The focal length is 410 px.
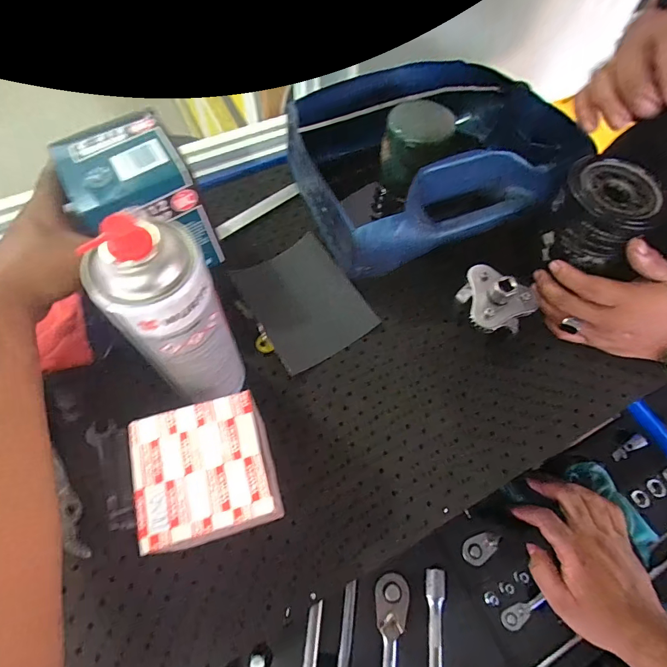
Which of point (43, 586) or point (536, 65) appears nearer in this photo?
point (43, 586)

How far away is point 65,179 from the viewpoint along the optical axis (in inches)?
13.19

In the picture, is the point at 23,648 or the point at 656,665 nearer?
the point at 23,648

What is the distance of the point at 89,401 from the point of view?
379 mm

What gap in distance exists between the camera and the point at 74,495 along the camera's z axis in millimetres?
354

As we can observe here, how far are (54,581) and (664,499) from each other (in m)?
0.58

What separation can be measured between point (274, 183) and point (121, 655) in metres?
0.51

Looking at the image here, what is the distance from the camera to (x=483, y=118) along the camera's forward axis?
0.55m

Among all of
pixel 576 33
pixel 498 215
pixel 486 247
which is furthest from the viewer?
pixel 576 33

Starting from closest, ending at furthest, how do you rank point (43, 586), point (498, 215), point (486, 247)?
point (43, 586) → point (498, 215) → point (486, 247)

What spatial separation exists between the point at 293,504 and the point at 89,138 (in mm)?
373

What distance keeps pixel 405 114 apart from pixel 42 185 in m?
0.36

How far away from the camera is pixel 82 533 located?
33.7cm

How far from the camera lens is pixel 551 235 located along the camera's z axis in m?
0.41

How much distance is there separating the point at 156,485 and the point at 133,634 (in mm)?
140

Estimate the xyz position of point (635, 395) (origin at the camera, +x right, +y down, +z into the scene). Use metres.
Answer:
(0.310, 0.063, 0.417)

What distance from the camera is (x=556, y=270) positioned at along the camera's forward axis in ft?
1.31

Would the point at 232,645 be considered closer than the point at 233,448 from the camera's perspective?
No

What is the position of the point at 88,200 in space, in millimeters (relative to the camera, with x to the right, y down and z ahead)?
(-200, -108, 331)

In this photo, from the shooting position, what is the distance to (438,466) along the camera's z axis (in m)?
0.38

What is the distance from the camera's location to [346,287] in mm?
452

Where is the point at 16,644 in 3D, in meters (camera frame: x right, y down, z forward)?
(-0.160, 0.157, 0.205)

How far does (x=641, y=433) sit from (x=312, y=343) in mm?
416
